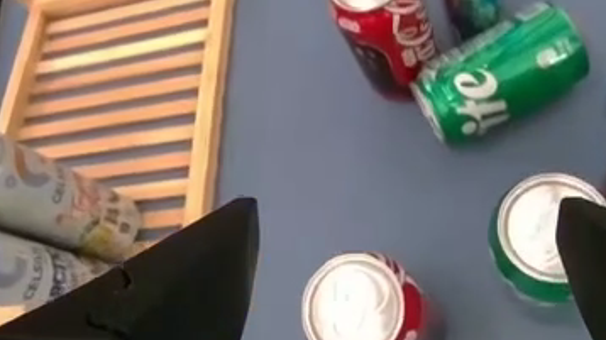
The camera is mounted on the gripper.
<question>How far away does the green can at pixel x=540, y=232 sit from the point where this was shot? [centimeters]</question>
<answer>The depth is 26.7 cm.</answer>
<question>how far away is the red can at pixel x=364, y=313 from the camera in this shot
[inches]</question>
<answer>The depth is 11.2 in.</answer>
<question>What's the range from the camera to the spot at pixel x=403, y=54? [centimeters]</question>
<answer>It's about 38.0 cm away.</answer>
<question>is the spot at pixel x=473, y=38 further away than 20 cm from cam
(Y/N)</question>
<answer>Y</answer>
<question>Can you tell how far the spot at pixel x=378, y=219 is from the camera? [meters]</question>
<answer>0.427 m or so.</answer>
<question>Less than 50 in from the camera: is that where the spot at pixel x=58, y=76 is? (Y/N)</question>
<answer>Y</answer>
